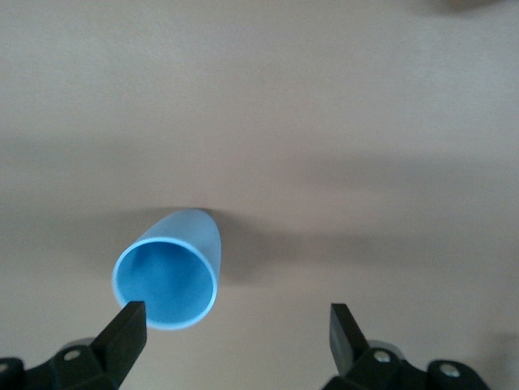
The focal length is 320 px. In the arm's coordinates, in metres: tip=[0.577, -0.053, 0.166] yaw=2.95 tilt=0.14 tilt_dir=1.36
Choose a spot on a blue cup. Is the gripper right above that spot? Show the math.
Blue cup: pixel (168, 270)
Going straight down, the gripper lands at: (249, 212)
Gap right in the image ≈ -0.079 m
Gap up in the image ≈ -0.045 m
Image right, in the arm's axes = (cos(yaw), sin(yaw)) = (cos(2.95), sin(2.95)) = (-0.982, 0.190)
Image up, in the arm's axes = (-sin(yaw), cos(yaw)) = (-0.190, -0.982)
Move = gap right × image right + gap up × image up = -0.079 × (-0.982, 0.190) + (-0.045) × (-0.190, -0.982) = (0.086, 0.029) m
Target = tip + move = (0.577, -0.053) + (0.086, 0.029) = (0.663, -0.024) m
Length of the move = √(0.086² + 0.029²) = 0.091 m
Lined up (within 0.02 m)? 0.091 ≥ 0.02, so no
